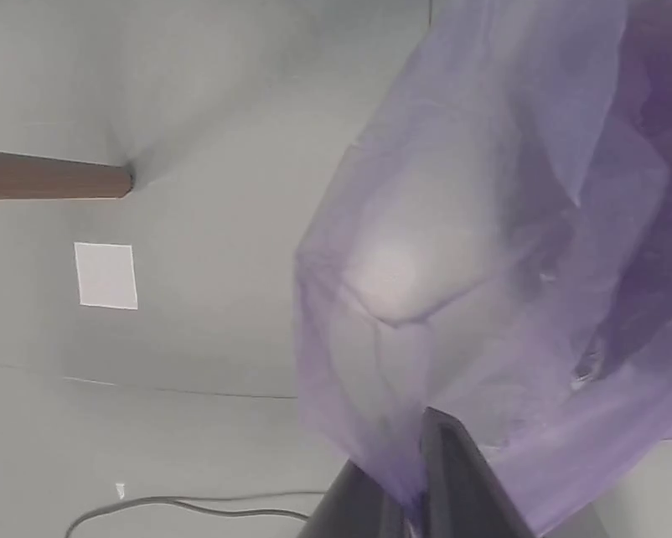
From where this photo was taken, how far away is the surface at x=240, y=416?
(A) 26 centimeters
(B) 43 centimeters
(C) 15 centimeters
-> (B) 43 centimeters
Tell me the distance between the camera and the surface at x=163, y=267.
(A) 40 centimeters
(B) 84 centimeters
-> (A) 40 centimeters
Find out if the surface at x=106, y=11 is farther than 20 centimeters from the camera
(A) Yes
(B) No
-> (A) Yes
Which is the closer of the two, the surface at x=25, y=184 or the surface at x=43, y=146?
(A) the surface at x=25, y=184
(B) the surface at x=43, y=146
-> (A) the surface at x=25, y=184
